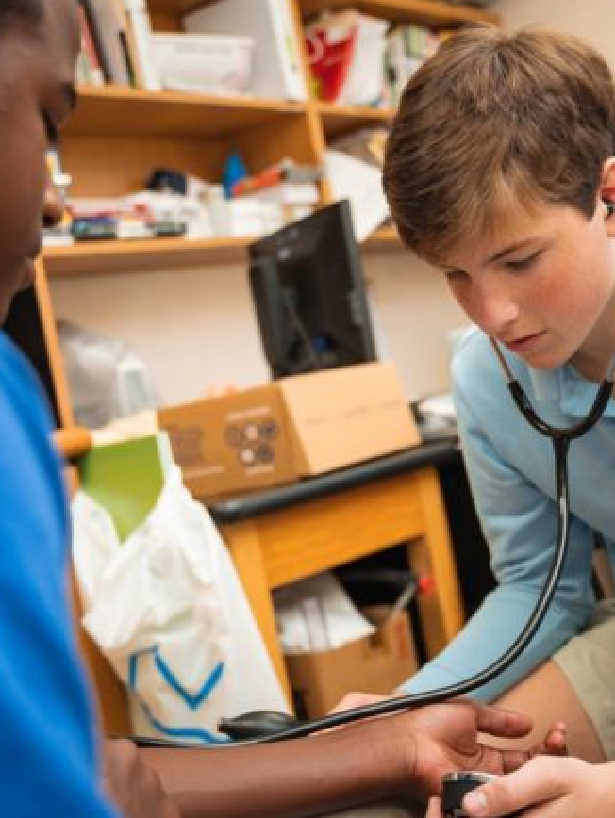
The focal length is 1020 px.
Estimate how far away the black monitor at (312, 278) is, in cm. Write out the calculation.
Edges: (317, 209), (346, 366)
Actual size: about 34.2 cm
Size in pixels = sqrt((346 - 317)^2 + (366 - 209)^2) = 160 px
Depth = focal length * actual size / size in pixels = 1020 * 34.2 / 160 = 218.0 cm
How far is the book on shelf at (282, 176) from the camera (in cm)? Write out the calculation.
Edges: (234, 185), (321, 173)
Actual size: about 24.2 cm
Size in pixels = sqrt((321 - 234)^2 + (185 - 173)^2) = 88 px
Depth = focal length * actual size / size in pixels = 1020 * 24.2 / 88 = 280.5 cm
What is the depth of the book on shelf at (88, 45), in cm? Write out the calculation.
Edges: (82, 7), (82, 84)
Actual size: about 18.1 cm
Size in pixels = 84 - 7 = 77 px
Depth = focal length * actual size / size in pixels = 1020 * 18.1 / 77 = 239.8 cm
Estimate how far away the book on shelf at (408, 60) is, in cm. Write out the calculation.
Edges: (443, 34), (391, 105)
Actual size: about 28.4 cm
Size in pixels = sqrt((443 - 391)^2 + (105 - 34)^2) = 88 px
Depth = focal length * actual size / size in pixels = 1020 * 28.4 / 88 = 329.2 cm
